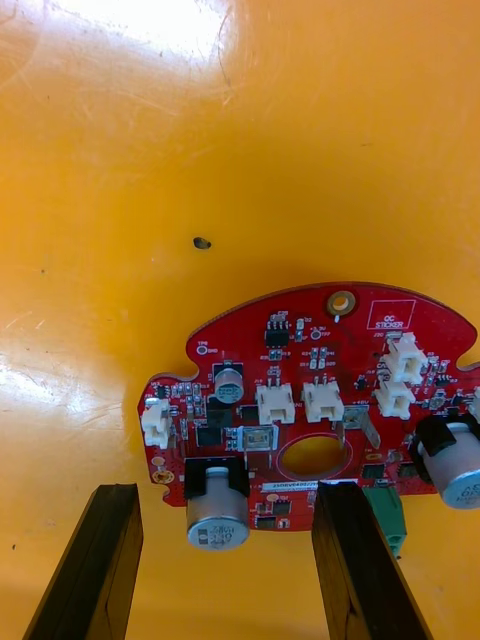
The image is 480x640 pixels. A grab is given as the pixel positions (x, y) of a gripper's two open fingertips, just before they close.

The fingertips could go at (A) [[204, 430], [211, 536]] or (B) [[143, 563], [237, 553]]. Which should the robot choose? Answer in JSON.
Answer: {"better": "A", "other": "misses"}

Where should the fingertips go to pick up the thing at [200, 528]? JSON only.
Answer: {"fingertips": [[146, 491], [288, 486]]}

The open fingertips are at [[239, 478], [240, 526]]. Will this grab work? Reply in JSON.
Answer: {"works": false, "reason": "misses"}

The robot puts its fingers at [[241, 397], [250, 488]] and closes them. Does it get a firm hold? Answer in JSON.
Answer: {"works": false, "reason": "blocked"}

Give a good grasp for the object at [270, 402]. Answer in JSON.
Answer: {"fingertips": [[294, 437], [305, 348]]}

